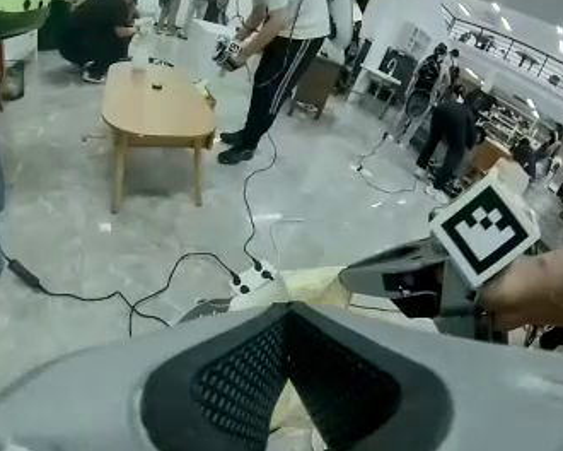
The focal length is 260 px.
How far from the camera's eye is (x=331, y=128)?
2.903 m

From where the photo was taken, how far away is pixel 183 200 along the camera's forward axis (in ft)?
4.310

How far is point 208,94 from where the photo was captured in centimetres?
137.6

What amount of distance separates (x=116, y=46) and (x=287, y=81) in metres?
1.813

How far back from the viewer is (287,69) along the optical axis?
1308mm

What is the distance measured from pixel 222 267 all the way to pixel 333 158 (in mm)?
1618

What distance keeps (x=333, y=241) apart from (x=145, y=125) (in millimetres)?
1130

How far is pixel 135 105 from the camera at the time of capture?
96.2 centimetres

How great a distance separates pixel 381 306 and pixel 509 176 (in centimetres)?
184.5

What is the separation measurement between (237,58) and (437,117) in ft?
7.165

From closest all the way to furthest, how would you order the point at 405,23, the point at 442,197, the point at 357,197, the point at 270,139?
1. the point at 357,197
2. the point at 270,139
3. the point at 442,197
4. the point at 405,23

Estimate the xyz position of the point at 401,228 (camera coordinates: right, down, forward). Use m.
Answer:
(0.900, 0.039, 1.839)

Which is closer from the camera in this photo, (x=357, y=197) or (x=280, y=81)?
(x=280, y=81)

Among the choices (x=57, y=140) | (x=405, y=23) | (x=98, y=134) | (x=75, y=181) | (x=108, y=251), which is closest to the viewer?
(x=108, y=251)

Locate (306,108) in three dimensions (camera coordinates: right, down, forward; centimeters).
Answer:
(30.4, -144.1, 294.8)

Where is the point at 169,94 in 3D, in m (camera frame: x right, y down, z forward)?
(-0.579, -0.645, 1.141)

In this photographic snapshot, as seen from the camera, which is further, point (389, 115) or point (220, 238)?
point (389, 115)

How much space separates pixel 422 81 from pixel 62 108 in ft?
13.486

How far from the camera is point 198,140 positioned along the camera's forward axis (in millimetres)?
1060

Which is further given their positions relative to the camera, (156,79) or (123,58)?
(123,58)

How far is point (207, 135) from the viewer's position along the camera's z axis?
3.315 ft

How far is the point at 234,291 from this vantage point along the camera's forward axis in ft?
3.443

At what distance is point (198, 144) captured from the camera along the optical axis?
3.512 feet
